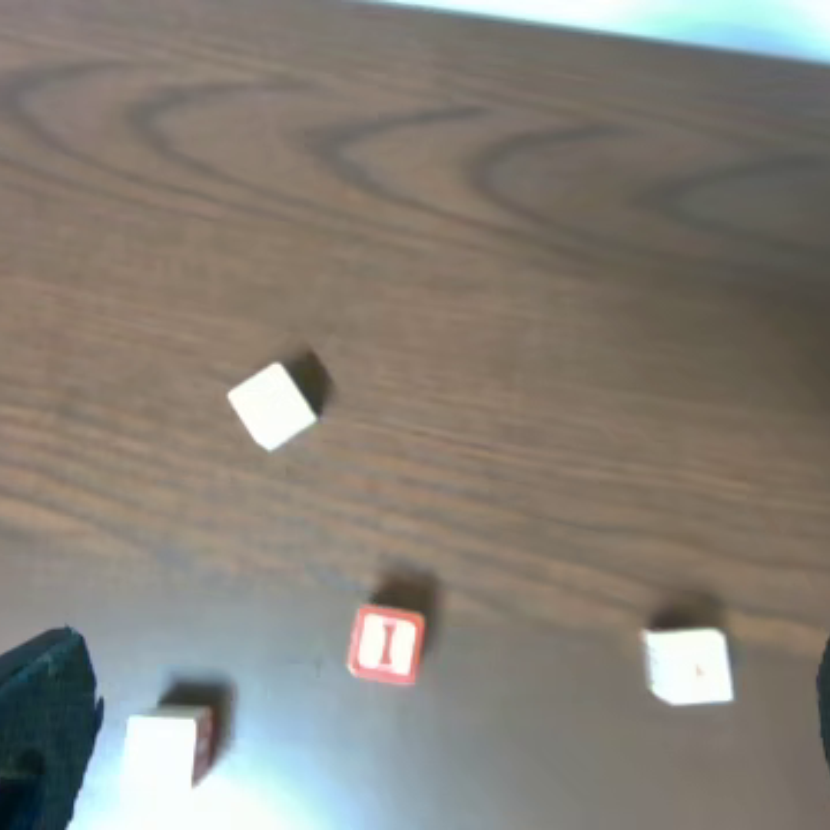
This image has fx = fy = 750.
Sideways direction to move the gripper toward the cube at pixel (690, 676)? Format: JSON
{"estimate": "right"}
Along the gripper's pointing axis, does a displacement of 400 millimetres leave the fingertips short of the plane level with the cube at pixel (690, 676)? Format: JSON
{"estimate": false}
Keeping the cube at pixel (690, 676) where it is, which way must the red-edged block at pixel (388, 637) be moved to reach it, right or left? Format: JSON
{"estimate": "right"}
